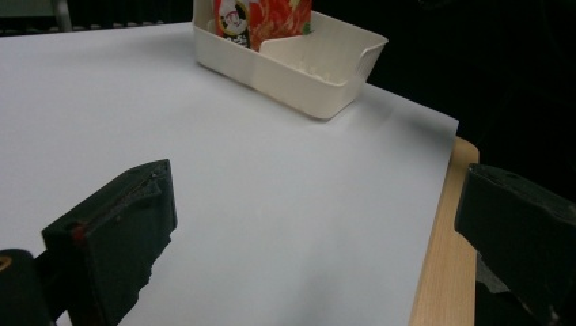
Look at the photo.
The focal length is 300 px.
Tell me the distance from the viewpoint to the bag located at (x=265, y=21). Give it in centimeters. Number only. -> 37.3
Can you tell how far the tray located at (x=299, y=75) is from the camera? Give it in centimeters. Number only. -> 32.9
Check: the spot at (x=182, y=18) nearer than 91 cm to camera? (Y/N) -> N
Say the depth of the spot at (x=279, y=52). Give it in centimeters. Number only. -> 39.3
